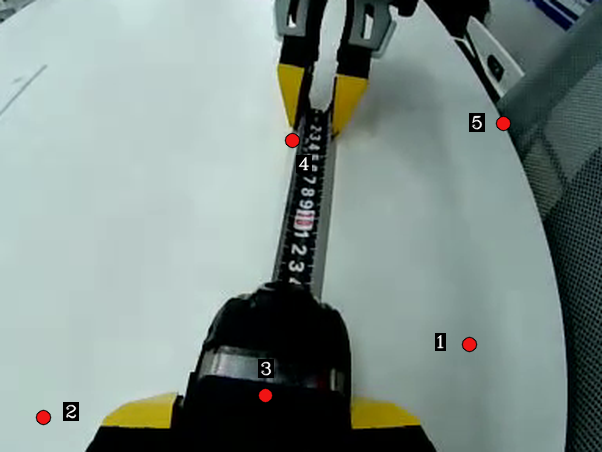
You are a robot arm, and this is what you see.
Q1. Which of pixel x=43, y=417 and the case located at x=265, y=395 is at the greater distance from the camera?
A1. pixel x=43, y=417

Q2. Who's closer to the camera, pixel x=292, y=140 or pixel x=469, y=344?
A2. pixel x=469, y=344

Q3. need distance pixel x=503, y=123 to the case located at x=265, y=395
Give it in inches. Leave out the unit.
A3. 14.4

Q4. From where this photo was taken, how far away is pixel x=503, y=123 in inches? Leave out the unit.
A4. 12.1

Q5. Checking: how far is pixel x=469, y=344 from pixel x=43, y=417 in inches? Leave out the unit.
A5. 9.9

